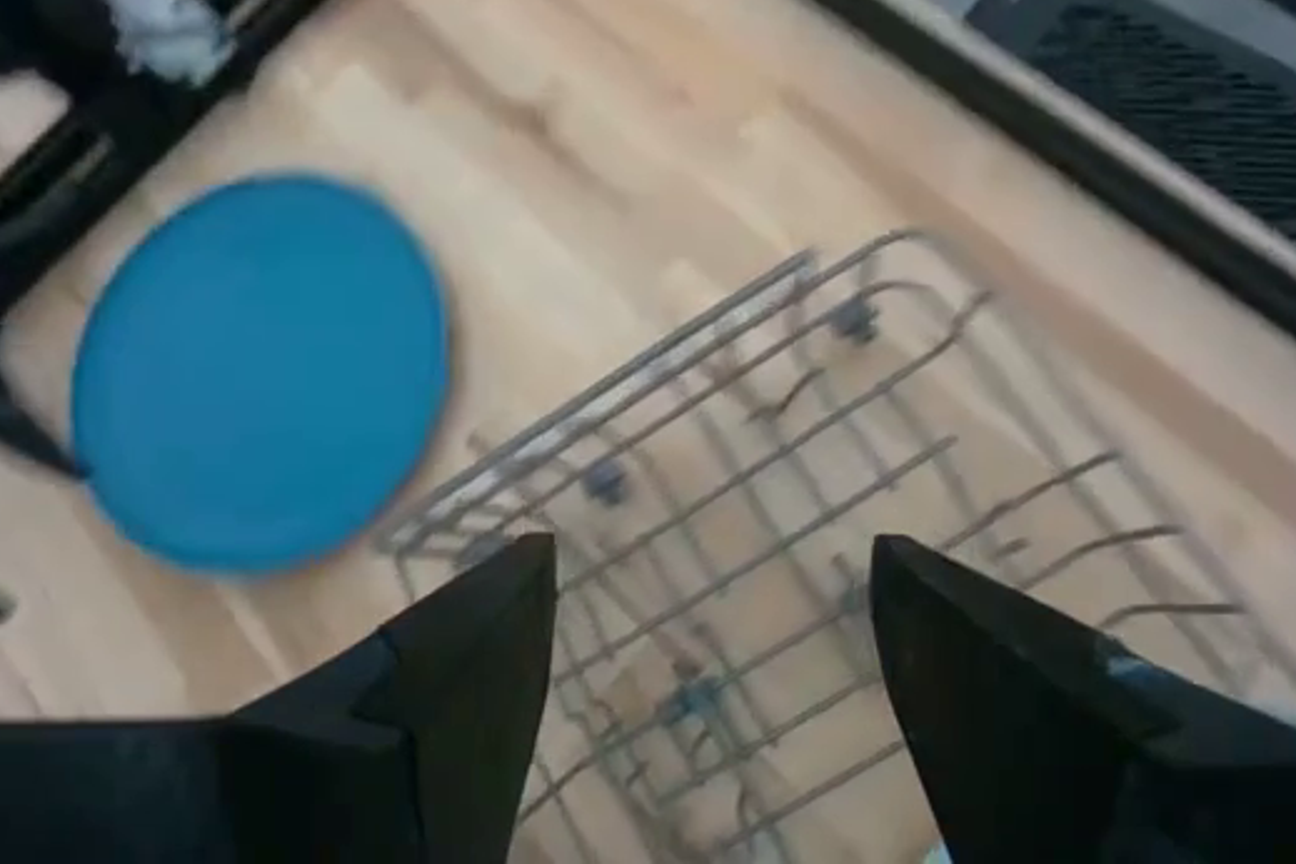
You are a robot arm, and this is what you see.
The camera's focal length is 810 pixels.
Would a 4 inches slot accommodate the blue plate widthwise? Reply YES or NO. NO.
What's the depth of the blue plate in this frame? Use inches. Use a full sentence. The camera sees the blue plate at a depth of 20.4 inches.
